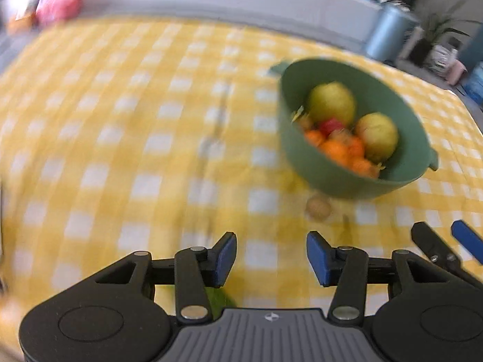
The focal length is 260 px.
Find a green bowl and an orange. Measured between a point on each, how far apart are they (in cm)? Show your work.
Green bowl: at (413, 156), depth ≈ 28.8 cm
Orange: at (338, 152), depth ≈ 23.9 cm
Gap in the image plane ≈ 11.4 cm
Depth gap = 28.8 - 23.9 = 4.9 cm
Total distance = √(gap in the image plane² + depth gap²) = √(11.4² + 4.9²) = 12.4 cm
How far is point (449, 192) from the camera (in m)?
0.35
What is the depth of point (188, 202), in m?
0.24
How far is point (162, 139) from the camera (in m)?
0.27
